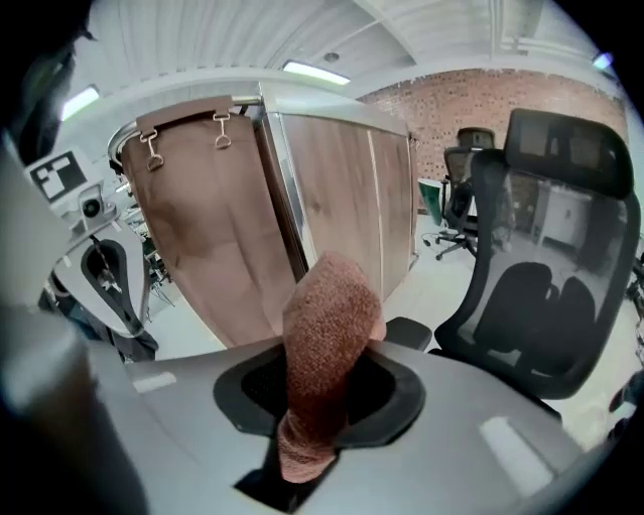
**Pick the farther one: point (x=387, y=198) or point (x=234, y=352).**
Point (x=387, y=198) lies farther out.

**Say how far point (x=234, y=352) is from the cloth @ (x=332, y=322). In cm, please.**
I'd say 5.6 centimeters.

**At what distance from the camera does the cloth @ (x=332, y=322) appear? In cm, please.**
I'd say 6.6 centimeters.

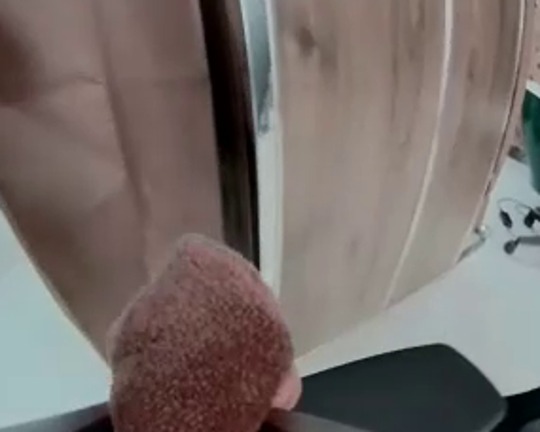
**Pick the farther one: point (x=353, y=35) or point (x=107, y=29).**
Point (x=353, y=35) lies farther out.

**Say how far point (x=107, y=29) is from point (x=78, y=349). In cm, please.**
I'd say 111.2 centimeters.

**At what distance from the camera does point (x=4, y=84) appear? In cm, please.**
I'd say 16.7 centimeters.

